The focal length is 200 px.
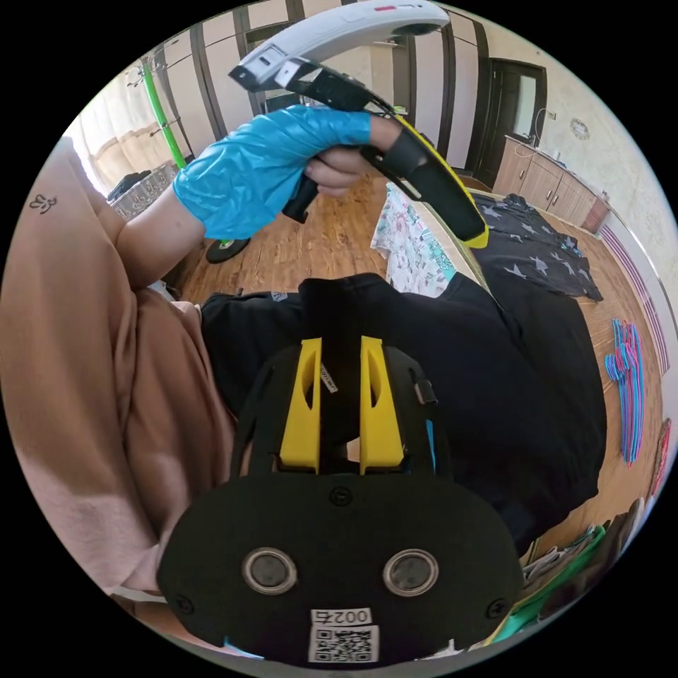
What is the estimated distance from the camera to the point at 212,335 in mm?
207

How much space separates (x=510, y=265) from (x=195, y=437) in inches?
27.47

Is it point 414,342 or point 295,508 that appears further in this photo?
point 414,342

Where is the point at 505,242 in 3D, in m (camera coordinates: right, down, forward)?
(0.490, -0.300, 0.421)

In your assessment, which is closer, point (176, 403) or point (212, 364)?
point (176, 403)

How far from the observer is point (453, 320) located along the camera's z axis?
262 mm

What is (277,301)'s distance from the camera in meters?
0.25

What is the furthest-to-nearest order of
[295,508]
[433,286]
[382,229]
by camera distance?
1. [382,229]
2. [433,286]
3. [295,508]

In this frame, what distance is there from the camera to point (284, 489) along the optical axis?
45 mm

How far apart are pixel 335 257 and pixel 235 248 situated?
0.93 meters

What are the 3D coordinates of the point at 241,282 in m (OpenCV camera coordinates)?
(-0.722, -0.444, 1.289)

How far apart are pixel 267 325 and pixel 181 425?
0.14 m

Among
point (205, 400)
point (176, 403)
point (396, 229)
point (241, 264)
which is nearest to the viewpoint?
point (176, 403)

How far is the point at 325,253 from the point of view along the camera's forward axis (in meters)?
1.33

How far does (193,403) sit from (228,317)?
113mm

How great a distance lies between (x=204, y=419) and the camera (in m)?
0.16

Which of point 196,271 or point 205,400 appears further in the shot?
point 196,271

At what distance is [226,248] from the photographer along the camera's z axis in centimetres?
148.8

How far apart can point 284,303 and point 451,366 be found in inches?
9.18

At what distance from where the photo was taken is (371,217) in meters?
1.50

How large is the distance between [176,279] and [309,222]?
138.0 cm

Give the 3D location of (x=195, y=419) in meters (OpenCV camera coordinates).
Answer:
(-0.141, 0.074, 0.153)

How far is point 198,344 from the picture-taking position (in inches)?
7.53
